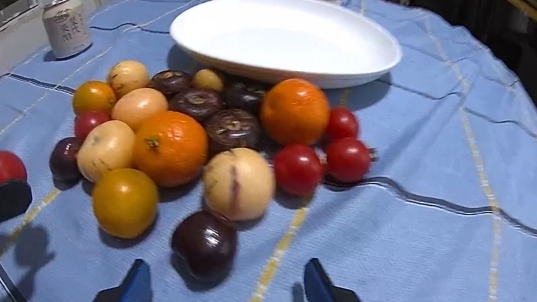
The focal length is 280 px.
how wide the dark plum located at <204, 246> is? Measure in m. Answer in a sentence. Edge to edge, the dark plum located at <204, 246> spans 0.031 m.
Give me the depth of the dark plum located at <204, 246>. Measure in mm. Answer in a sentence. Relative to the camera, the dark plum located at <204, 246> sits at a depth of 123 mm.
